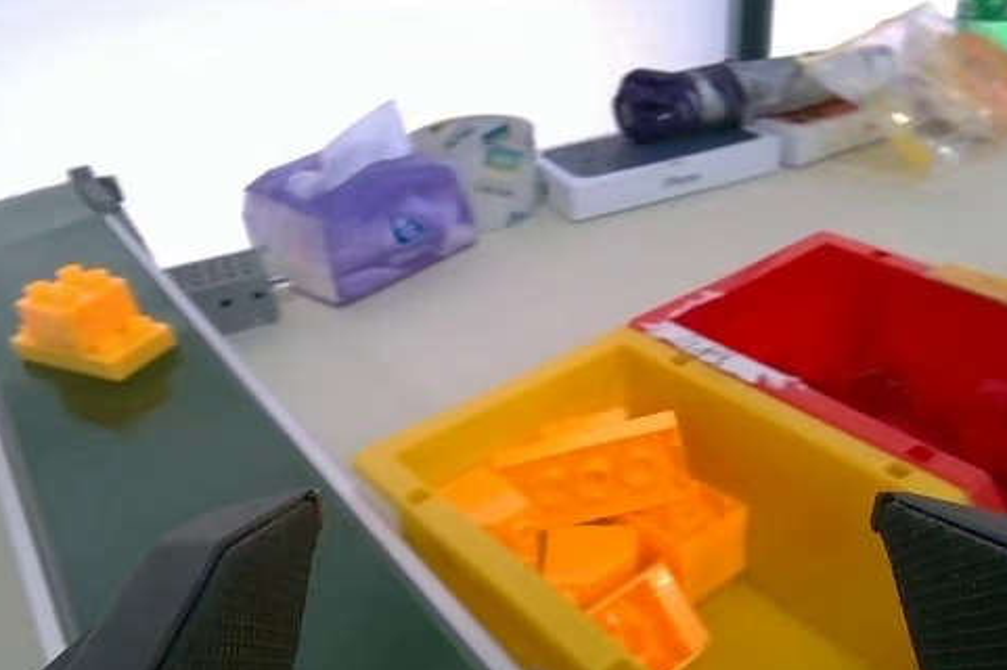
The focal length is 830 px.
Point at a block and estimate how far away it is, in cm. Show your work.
Position in the image: (88, 321)
Opposite edges: (15, 304), (176, 341)
Apparent size = sqrt((176 - 15)**2 + (341 - 304)**2) = 165 px
Real size ~ 6.2 cm
Distance from the camera = focal length * real size / apparent size = 830 * 6.2 / 165 = 31.2 cm
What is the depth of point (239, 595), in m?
0.078
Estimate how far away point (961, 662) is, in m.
0.085
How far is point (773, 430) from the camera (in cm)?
26.0
